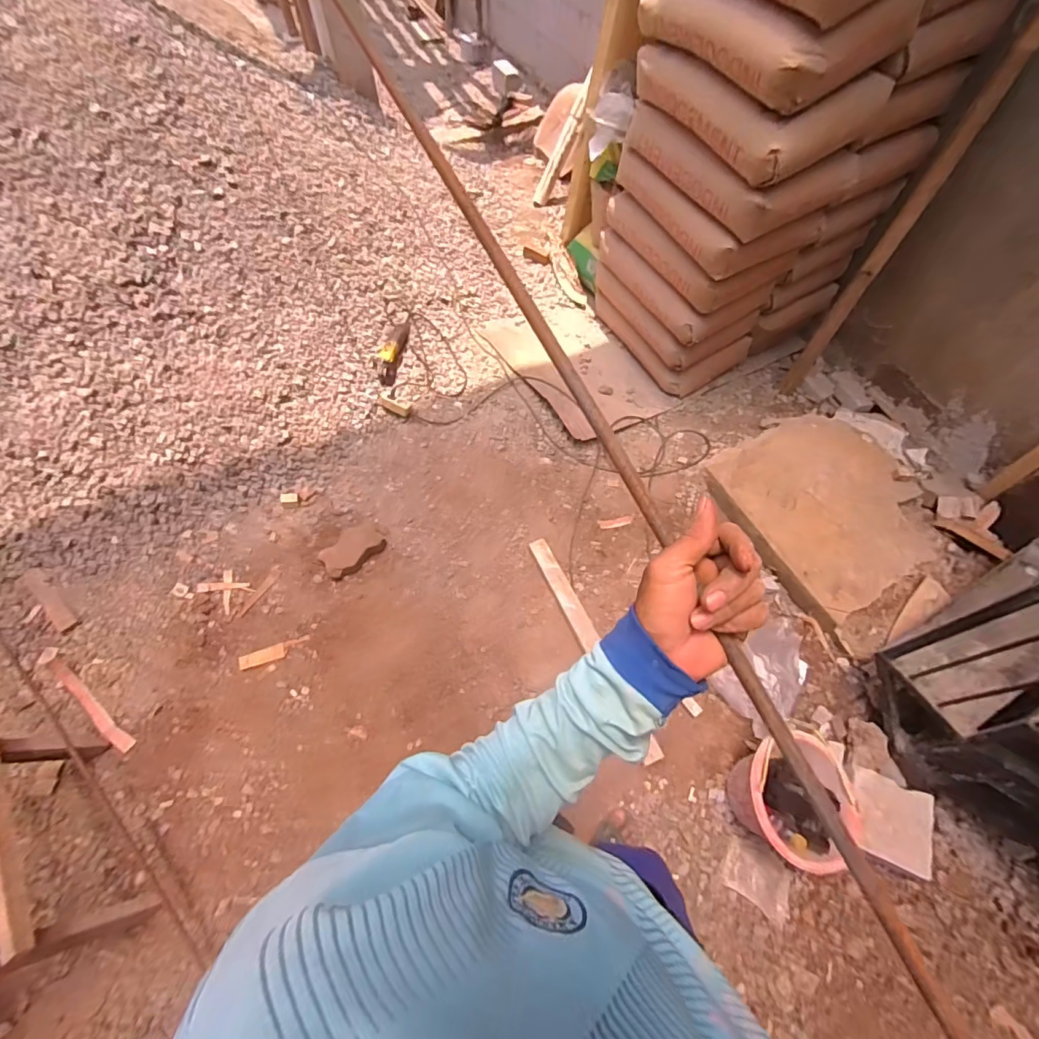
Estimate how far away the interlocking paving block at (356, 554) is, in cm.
166.7
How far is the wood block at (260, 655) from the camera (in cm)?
149.6
